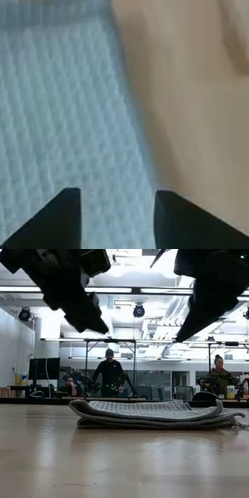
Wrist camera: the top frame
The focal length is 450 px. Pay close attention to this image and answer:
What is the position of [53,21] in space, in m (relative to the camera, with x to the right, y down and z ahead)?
(-0.044, -0.062, 0.272)

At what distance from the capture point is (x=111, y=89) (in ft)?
0.858

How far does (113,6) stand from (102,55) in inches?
1.82

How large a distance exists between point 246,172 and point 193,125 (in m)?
0.040

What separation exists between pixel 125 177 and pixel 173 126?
4.5 centimetres

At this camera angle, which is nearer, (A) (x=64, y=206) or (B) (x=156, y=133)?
(A) (x=64, y=206)

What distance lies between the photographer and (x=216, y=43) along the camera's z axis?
302 millimetres

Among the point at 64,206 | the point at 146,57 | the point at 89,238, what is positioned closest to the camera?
the point at 64,206

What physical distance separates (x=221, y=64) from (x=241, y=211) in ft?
0.315

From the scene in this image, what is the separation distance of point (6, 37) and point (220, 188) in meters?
0.150

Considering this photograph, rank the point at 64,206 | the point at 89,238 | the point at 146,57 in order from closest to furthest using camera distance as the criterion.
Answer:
the point at 64,206 → the point at 89,238 → the point at 146,57

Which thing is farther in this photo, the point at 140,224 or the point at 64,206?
the point at 140,224

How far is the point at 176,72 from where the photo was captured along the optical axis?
283 millimetres

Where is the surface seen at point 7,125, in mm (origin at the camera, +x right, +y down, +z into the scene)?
(-63, 0, 236)

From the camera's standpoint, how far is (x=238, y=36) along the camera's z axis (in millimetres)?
309

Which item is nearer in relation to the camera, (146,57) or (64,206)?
(64,206)

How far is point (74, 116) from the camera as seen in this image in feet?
0.814

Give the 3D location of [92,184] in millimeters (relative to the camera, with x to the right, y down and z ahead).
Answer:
(-18, 32, 234)

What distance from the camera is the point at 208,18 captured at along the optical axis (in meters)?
0.311

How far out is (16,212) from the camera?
0.713ft

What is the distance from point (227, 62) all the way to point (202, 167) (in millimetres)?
79

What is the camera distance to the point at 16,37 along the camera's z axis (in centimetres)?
26.1

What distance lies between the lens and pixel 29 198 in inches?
8.75
